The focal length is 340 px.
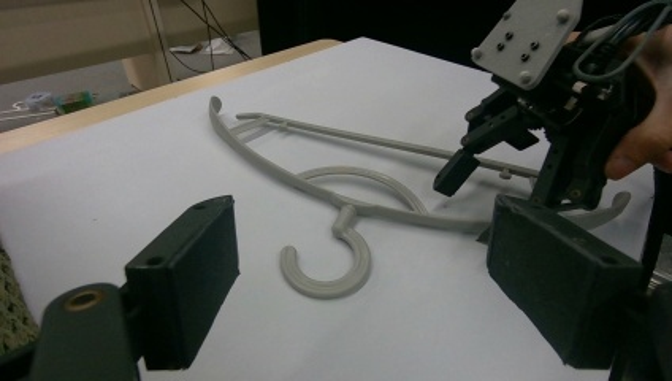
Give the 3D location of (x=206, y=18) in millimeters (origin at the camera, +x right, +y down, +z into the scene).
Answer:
(-580, -781, 1553)

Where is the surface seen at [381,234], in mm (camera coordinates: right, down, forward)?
(38, 36, 276)

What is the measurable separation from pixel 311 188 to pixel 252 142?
0.107 metres

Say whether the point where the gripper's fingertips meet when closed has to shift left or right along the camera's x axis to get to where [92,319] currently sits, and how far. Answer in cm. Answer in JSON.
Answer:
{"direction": "left", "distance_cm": 5.1}

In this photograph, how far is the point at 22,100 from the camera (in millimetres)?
1740

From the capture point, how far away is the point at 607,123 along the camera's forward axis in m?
0.196

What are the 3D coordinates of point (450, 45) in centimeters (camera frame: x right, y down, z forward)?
(35.0, -43.3, 102.3)

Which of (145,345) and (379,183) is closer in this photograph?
(145,345)

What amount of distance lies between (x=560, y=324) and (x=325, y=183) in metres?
0.259

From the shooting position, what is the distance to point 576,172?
0.210m

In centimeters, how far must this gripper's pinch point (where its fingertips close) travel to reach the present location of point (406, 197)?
19.9

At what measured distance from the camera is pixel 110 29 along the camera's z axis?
1.360 metres

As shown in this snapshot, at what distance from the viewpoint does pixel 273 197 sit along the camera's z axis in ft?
0.995

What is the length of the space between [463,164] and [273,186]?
0.544ft

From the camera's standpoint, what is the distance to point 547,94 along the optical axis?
20.7 centimetres

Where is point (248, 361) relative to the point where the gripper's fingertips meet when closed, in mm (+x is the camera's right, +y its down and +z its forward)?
(-60, 91, 82)

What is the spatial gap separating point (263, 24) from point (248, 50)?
0.537 metres

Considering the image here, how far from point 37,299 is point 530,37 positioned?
0.342 m

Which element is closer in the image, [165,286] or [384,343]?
[165,286]

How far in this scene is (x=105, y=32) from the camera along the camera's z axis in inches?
53.32

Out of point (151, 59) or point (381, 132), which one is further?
point (151, 59)

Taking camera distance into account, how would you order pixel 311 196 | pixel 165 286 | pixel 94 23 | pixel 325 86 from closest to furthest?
pixel 165 286 → pixel 311 196 → pixel 325 86 → pixel 94 23

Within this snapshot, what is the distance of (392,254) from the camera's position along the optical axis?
10.25 inches

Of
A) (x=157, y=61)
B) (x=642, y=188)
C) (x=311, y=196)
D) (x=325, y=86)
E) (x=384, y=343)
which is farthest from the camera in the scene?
(x=157, y=61)

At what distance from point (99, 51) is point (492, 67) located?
1.639 m

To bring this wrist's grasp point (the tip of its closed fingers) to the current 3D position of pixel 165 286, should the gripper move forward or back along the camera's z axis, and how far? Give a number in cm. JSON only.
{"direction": "back", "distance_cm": 4.7}

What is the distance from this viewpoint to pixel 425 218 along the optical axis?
28.1 cm
